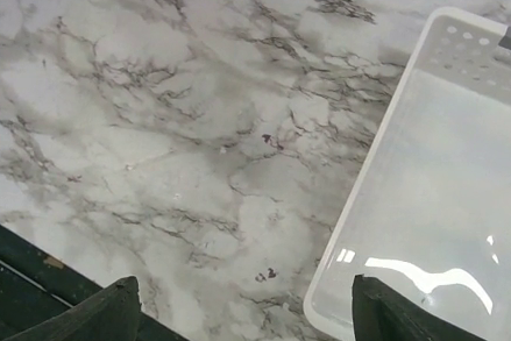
(1) From the camera, how far is the basket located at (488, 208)? (in mm)
Solution: about 436 millimeters
(2) What's the horizontal offset of the basket from the tool tip in this view? (in mm)
Solution: 221 millimeters to the right
